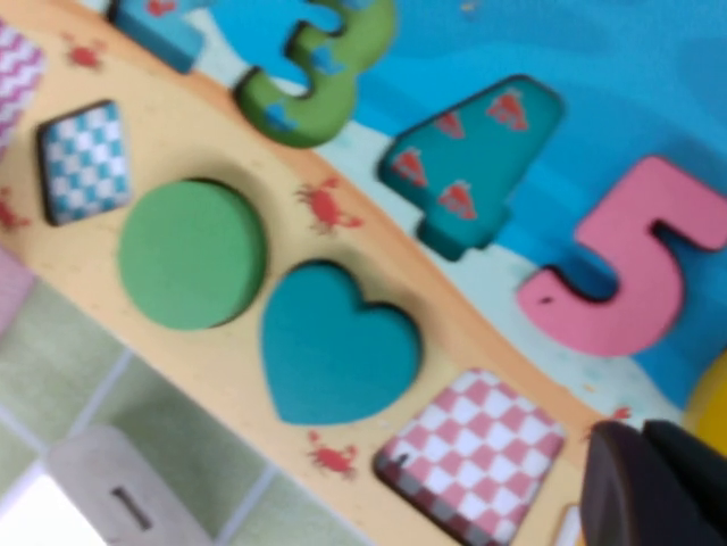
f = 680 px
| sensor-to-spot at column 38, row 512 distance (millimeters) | 165 |
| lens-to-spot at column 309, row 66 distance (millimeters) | 154 |
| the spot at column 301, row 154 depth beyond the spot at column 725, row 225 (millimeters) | 28 |
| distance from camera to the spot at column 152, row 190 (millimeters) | 155 |
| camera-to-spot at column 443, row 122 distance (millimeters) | 147 |
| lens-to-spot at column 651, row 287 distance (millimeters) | 129 |
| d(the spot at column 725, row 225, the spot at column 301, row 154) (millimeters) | 85 |
